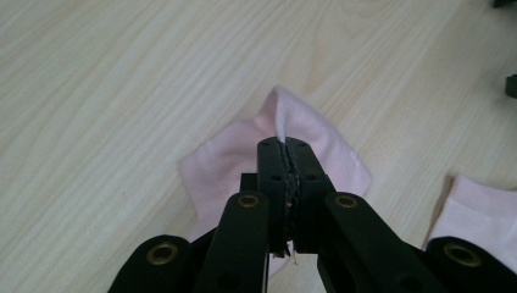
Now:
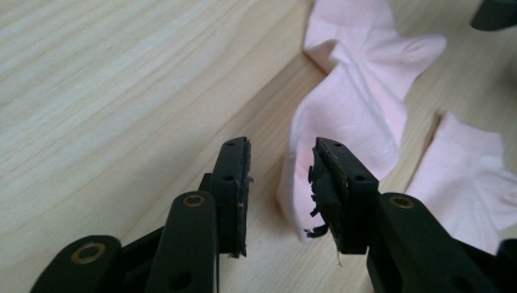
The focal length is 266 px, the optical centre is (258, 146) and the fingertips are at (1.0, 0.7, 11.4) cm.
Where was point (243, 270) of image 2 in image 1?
out of view
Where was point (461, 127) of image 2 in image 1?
[480, 190]
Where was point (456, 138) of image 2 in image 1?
[474, 204]
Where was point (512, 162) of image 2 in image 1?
out of view
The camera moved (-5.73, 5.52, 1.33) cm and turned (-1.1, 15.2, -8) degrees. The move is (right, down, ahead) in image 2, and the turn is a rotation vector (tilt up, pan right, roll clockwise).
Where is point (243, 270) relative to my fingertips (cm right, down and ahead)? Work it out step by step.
Match in image 1: out of view, so can't triangulate
Depth by eye ≈ 12.6 cm
Right of the camera = (x - centre x) * depth / focal length = (243 - 258) * 12.6 / 266 = -0.7 cm
Down from the camera = (y - centre y) * depth / focal length = (270 - 146) * 12.6 / 266 = 5.9 cm
Offset = (right, down, depth) - fingertips = (-0.7, 5.9, 12.6) - (1.0, 0.7, 11.4) = (-1.7, 5.2, 1.2) cm
Would closing now pinch that exact spot? no
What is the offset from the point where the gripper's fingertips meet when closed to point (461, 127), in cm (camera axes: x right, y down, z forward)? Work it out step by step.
Match in image 1: (480, 190)
Lens distortion: small
Corrected for the turn = (480, 190) rotated by (1.1, -15.2, 8) degrees = (374, 200)
Disparity in x = 374 - 461 = -87 px
Pixels from centre = 374 - 258 = 116 px
Depth = (focal length * move right - pixels from centre * move ahead) / disparity = (266 * (-5.73) - 116 * 1.33) / (-87) = (-1524.18 - 154.28) / (-87) = -1678.46 / (-87) = 19.3 cm
Right of the camera ≈ 14.9 cm
Down from the camera ≈ -1.4 cm
Offset = (right, down, depth) - fingertips = (14.9, -1.4, 19.3) - (1.0, 0.7, 11.4) = (13.9, -2.1, 7.9) cm
Would closing now pinch that exact spot? no
